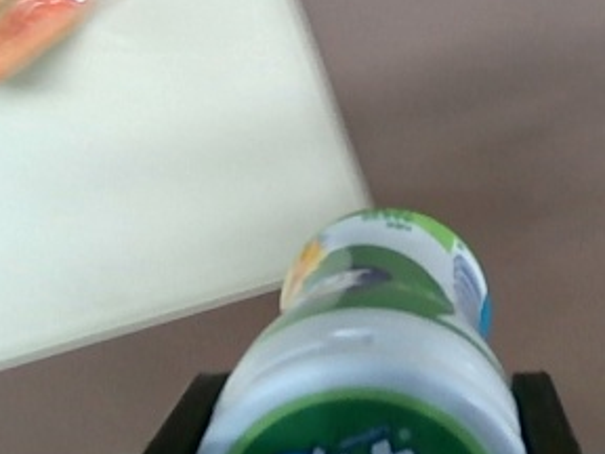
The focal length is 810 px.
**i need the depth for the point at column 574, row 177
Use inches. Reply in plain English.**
20.3 inches or so.

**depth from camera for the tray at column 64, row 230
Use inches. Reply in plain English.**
I'd say 22.8 inches.

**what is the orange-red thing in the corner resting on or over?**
it looks to be on the flat white panel.

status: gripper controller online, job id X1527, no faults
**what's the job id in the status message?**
it's X1527

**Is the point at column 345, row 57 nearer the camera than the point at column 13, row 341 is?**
Yep.

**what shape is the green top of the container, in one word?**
round

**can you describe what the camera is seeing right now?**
a white container with a green top and a colorful label is held between dark gripper fingers at the bottom of the view. behind it, a flat white panel lies on a plain brownish surface. a bit of something orange-red and shiny pokes in at the top left corner.

